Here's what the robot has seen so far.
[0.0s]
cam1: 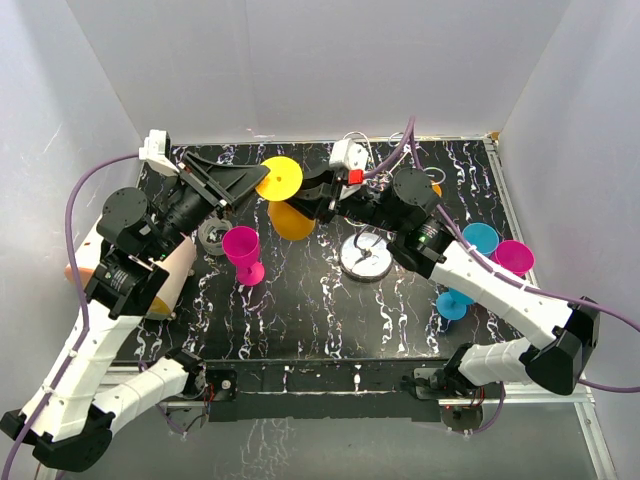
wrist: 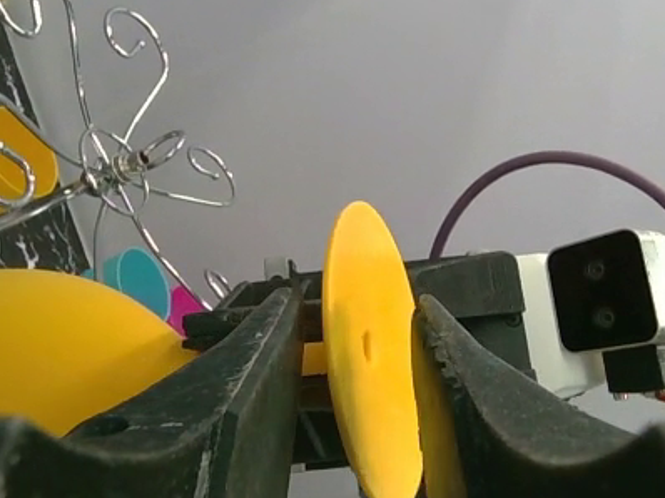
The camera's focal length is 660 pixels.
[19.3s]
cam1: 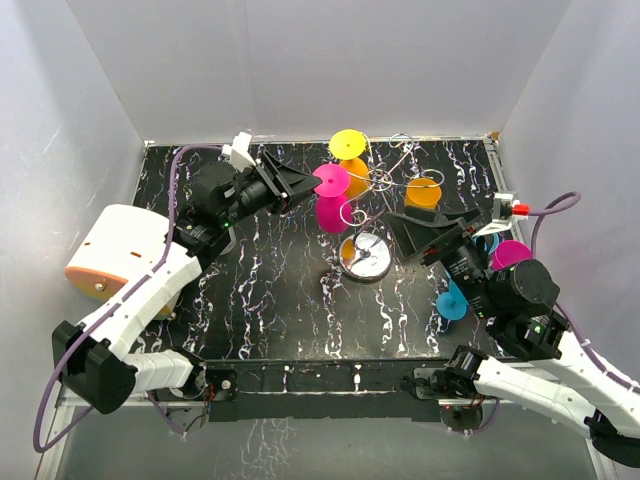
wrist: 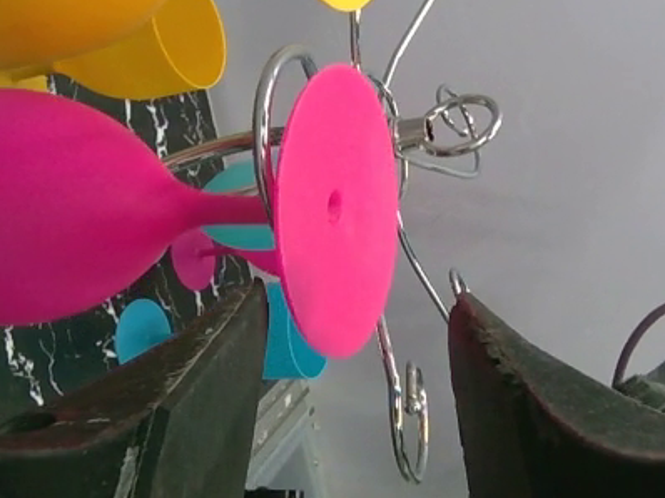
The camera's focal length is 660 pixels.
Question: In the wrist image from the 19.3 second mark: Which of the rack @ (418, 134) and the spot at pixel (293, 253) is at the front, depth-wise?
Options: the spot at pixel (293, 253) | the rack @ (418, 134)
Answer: the spot at pixel (293, 253)

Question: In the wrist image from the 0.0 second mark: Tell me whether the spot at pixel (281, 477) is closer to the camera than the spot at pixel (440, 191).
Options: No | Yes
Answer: Yes

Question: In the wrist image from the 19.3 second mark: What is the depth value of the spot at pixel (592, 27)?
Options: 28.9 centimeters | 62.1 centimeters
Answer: 62.1 centimeters

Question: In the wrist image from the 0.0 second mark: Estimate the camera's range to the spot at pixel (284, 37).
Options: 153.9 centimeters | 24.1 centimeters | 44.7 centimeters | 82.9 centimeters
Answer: 82.9 centimeters

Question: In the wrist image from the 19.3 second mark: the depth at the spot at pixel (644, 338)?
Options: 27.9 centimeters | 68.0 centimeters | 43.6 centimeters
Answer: 68.0 centimeters

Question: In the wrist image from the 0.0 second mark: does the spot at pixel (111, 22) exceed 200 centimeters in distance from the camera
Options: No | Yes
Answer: No

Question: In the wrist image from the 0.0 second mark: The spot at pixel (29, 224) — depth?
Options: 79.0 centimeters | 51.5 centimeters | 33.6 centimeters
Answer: 79.0 centimeters

